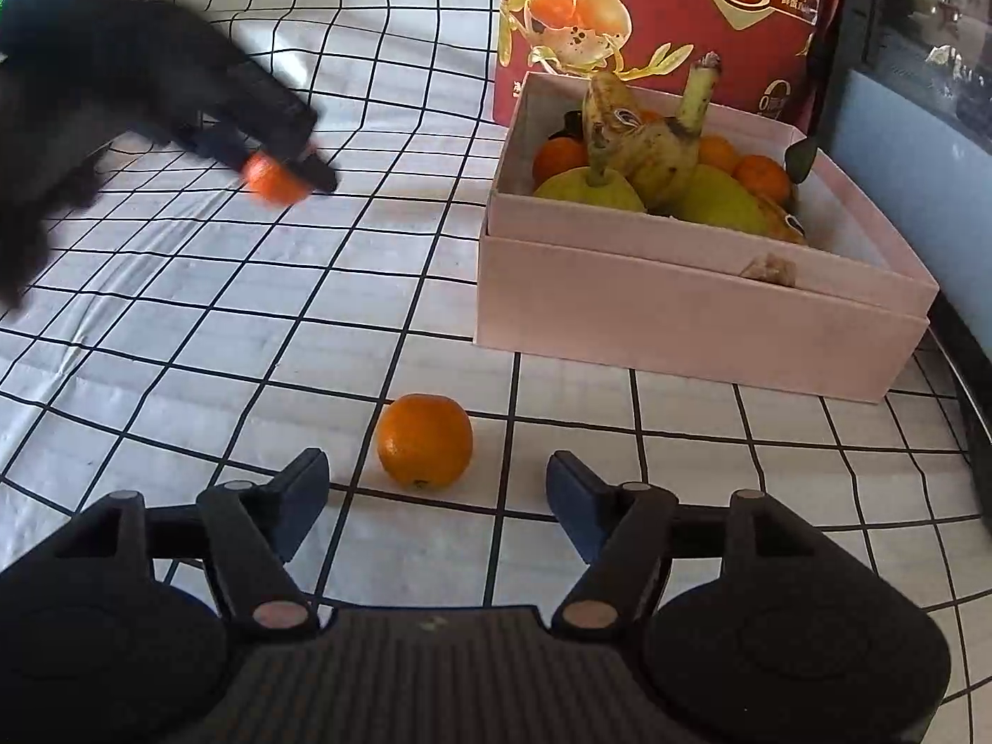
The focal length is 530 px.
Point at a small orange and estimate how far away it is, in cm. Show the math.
Position in the image: (424, 441)
Edges: (374, 441), (473, 441)
Apparent size = 473 − 374 = 99 px
Real size ≈ 3.0 cm
Distance = focal length × real size / apparent size = 530 × 3.0 / 99 = 16.1 cm
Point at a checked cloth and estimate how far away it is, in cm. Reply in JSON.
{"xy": [163, 321], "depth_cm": 22.3}
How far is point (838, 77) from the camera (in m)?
0.277
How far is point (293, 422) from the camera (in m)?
0.180
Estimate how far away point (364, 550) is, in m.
0.145
